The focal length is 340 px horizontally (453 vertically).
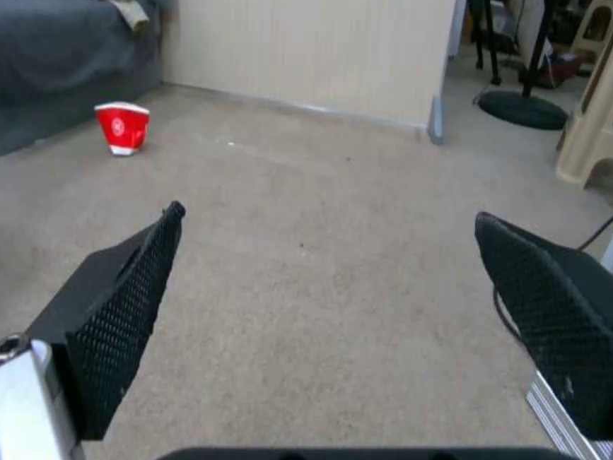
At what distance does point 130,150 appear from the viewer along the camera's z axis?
3.255 ft

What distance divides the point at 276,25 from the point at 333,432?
1222 mm

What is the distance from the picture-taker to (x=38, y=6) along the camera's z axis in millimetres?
969

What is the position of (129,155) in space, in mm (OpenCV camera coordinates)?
(-517, -164, 1000)

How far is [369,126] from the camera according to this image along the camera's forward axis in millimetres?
1335

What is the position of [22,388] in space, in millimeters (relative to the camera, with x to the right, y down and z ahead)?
(-52, 22, 63)

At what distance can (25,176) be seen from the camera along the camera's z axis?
2.847 feet

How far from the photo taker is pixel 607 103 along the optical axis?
987mm

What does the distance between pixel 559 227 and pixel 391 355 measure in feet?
2.124

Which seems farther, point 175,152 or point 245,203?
point 175,152

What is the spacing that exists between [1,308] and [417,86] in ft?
4.258

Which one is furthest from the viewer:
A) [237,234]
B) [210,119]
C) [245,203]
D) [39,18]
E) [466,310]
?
[210,119]

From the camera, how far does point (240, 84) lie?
1468 millimetres

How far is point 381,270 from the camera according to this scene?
0.692 metres

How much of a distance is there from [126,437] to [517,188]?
3.584ft

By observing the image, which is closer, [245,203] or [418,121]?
[245,203]

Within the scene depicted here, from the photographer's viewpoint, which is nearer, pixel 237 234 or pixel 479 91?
pixel 237 234

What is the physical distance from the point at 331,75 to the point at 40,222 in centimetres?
102.9

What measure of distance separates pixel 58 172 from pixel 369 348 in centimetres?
86.6

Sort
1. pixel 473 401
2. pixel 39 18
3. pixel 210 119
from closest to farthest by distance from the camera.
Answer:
pixel 473 401
pixel 39 18
pixel 210 119

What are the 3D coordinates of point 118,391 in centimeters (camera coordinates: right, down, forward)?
(-4.6, 2.9, 8.3)

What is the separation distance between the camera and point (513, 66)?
90.48 inches

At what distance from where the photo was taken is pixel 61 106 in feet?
3.486
